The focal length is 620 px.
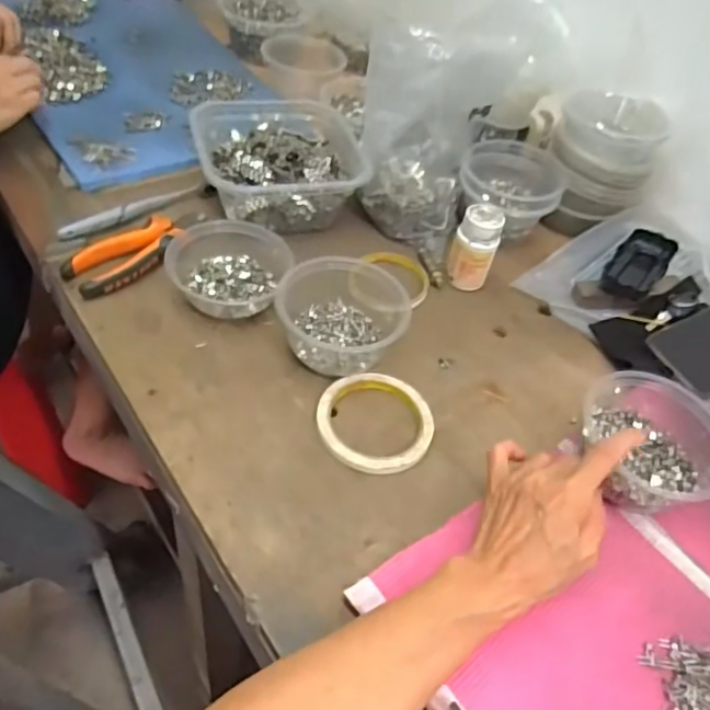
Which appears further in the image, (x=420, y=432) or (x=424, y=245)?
(x=424, y=245)

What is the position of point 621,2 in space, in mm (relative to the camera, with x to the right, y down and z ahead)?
(293, -387, 686)

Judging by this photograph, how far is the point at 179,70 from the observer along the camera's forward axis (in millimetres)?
857

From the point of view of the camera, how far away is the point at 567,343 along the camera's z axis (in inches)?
24.66

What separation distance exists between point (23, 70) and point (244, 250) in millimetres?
307

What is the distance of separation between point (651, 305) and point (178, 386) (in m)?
0.490

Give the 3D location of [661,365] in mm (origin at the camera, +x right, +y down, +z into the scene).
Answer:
(292, 10, 594)

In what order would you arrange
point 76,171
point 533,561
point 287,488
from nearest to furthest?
point 533,561 < point 287,488 < point 76,171

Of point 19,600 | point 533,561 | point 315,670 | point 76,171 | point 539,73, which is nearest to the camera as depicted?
point 315,670

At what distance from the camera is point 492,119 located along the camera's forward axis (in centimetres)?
75.4

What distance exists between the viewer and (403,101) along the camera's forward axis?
2.032ft

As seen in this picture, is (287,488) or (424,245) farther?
(424,245)

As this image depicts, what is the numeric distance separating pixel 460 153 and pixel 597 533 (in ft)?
1.499

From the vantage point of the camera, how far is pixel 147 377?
0.528 m

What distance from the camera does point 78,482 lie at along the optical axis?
1.149 metres

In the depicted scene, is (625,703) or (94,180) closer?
(625,703)

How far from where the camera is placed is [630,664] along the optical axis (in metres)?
0.418

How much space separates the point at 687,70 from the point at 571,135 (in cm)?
13.8

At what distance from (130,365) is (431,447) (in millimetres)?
264

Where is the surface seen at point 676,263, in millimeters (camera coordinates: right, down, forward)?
(364, -104, 707)

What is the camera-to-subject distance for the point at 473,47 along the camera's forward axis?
0.620 m

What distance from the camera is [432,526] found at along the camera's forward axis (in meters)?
0.470

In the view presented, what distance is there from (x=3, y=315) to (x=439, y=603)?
0.764 metres
